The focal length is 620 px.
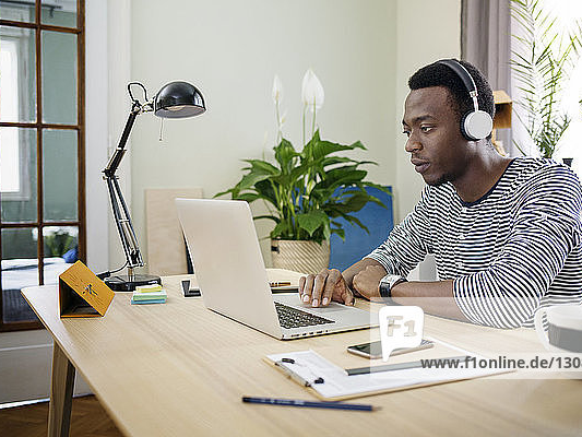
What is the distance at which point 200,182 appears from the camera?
10.4 feet

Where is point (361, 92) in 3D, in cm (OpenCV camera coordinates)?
(41, -74, 363)

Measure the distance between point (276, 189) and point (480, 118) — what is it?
1.66 metres

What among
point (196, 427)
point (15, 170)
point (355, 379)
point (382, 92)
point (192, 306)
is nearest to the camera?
point (196, 427)

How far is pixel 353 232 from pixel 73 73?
1.65m

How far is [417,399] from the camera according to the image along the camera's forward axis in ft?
2.61

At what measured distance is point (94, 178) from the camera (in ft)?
9.57

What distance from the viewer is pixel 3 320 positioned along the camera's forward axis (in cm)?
277

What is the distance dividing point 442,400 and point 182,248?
241 cm

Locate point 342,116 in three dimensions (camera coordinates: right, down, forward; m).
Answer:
(0.30, -0.59, 3.58)

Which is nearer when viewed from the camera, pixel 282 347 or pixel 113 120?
pixel 282 347

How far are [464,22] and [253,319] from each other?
2.58 meters

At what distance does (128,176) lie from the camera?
2979 mm

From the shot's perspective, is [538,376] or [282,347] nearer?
[538,376]

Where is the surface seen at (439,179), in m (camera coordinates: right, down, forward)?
(0.37, -0.10, 1.53)

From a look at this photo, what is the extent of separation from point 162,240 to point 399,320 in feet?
6.91

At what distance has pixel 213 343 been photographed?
3.60ft

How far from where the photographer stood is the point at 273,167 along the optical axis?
2953 mm

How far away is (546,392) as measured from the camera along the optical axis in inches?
32.0

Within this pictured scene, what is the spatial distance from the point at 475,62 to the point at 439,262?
1.79 m

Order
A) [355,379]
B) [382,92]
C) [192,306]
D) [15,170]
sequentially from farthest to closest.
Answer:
[382,92], [15,170], [192,306], [355,379]

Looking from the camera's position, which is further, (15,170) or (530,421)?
(15,170)

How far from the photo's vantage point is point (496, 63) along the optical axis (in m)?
3.04
